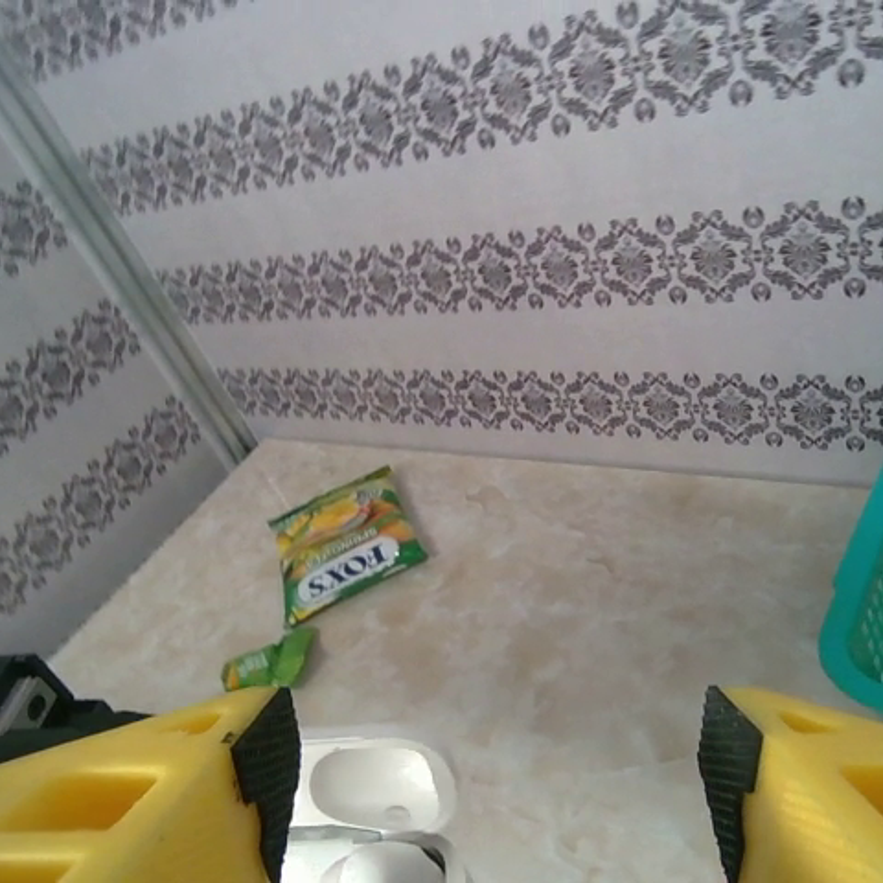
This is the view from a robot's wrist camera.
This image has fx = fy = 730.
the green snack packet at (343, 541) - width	12.5 cm
